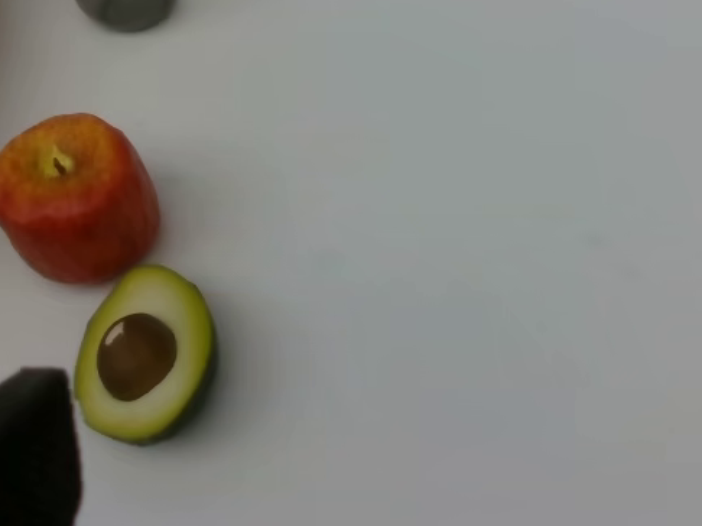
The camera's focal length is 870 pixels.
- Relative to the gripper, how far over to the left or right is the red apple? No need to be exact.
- 6 inches left
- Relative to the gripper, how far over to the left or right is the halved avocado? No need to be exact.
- 4 inches left
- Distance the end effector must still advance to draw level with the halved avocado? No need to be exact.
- 8 inches
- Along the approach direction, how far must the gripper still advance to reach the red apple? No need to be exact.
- 10 inches
